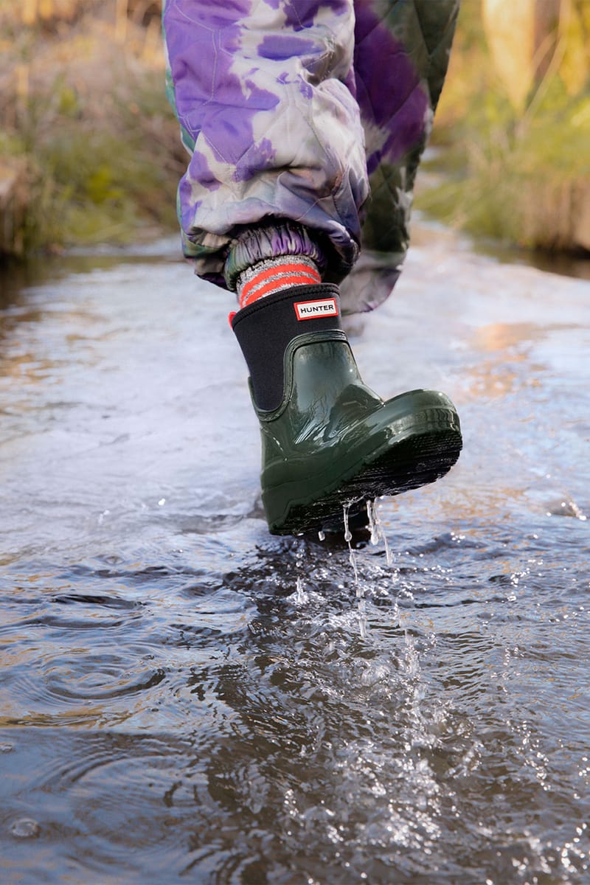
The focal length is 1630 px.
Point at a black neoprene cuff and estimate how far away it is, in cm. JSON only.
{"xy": [279, 330], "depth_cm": 127.1}
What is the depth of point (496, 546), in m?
1.399
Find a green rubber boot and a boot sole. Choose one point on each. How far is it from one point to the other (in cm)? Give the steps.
Green rubber boot: pixel (331, 416), depth: about 124.3 cm
Boot sole: pixel (371, 477), depth: about 120.6 cm
Gap across the image: about 5.4 cm
Depth gap = 124.3 - 120.6 = 3.7 cm
Total distance = sqrt(gap across the image^2 + depth gap^2) = sqrt(5.4^2 + 3.7^2) = 6.5 cm
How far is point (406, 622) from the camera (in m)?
1.236
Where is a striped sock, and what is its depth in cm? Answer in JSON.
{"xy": [275, 276], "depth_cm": 127.0}
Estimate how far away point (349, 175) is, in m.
1.273
